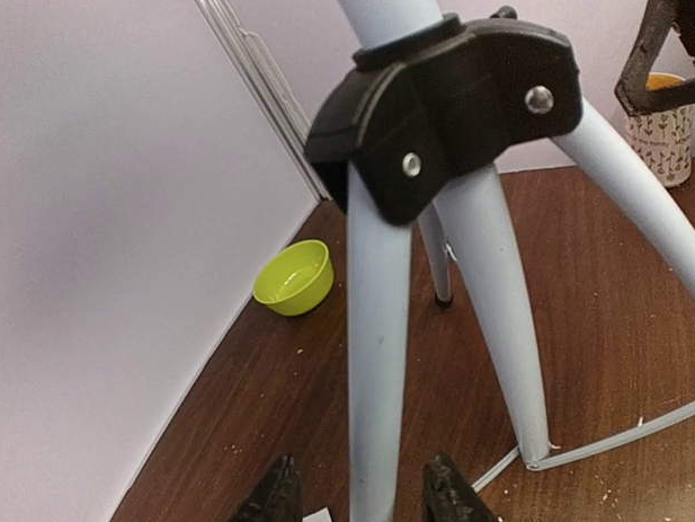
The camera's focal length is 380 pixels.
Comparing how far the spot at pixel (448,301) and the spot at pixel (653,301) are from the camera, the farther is the spot at pixel (448,301).
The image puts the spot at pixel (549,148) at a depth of 47.5 centimeters.
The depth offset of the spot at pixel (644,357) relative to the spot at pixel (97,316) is -17.8 centimeters.
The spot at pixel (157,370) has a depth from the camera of 47.3 centimeters.
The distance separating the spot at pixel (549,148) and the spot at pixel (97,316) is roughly 65.5 centimeters.
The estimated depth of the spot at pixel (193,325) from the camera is 52.9 centimeters.
